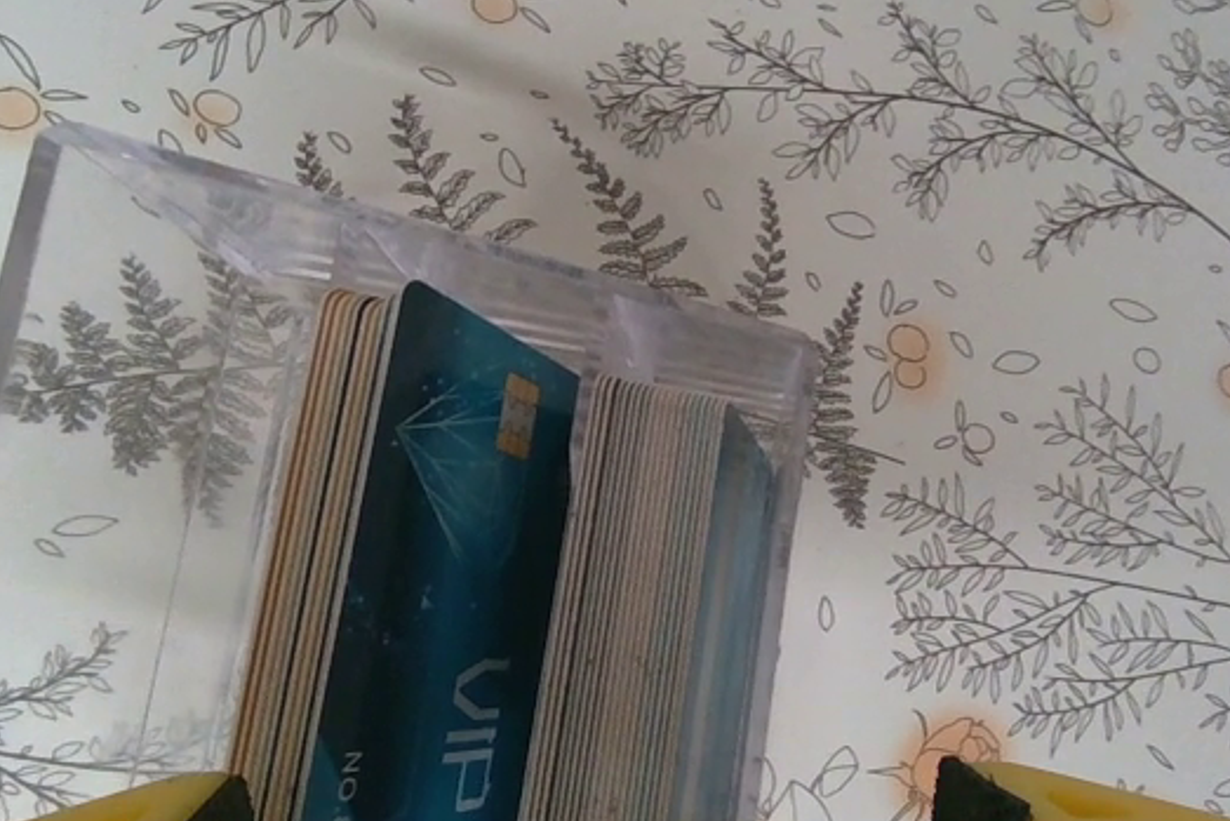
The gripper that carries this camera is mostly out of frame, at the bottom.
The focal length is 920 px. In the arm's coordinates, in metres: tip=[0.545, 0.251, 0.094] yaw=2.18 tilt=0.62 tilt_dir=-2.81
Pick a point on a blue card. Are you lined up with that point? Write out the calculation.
Blue card: at (433, 673)
Going straight down, the gripper lands at: (570, 781)
Offset right in the image ≈ -0.016 m
Offset up in the image ≈ 0.014 m
Image right, in the arm's axes = (cos(yaw), sin(yaw)) = (cos(2.18), sin(2.18)) = (-0.572, 0.820)
Image up, in the arm's axes = (-sin(yaw), cos(yaw)) = (-0.820, -0.572)
Move = offset right × image right + offset up × image up = -0.016 × (-0.572, 0.820) + 0.014 × (-0.820, -0.572) = (-0.002, -0.021) m
New position = tip + move = (0.545, 0.251) + (-0.002, -0.021) = (0.543, 0.230) m
Length of the move = √((-0.002)² + (-0.021)²) = 0.021 m
Lined up (within 0.02 m)? 0.021 ≥ 0.02, so no
